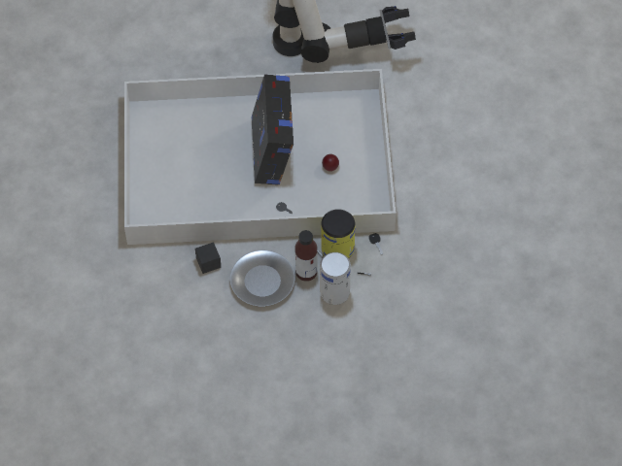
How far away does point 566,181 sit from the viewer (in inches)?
154.56

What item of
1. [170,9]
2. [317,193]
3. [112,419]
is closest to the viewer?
[112,419]

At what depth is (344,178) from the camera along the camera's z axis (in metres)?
3.931

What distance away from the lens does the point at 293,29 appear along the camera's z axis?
405.8cm

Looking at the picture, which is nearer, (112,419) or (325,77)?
(112,419)

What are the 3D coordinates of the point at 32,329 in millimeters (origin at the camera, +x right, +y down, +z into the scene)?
(-605, 210, 3732)

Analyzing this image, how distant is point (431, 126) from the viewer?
13.151 feet

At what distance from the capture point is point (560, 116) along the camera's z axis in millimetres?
4022

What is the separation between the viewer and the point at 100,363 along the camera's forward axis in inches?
145.16

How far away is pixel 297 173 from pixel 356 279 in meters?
0.309

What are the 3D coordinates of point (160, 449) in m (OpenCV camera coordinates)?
(-0.313, 0.453, 3.579)

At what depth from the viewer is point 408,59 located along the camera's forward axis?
4.112 meters

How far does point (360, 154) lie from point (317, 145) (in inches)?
4.04

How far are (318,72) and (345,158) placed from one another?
0.217 meters

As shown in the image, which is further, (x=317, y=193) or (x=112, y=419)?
(x=317, y=193)

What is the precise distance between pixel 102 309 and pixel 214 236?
298 millimetres

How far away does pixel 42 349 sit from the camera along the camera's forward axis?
370.7cm

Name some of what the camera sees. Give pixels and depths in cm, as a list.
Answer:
- plate [262,278]: 379.1 cm
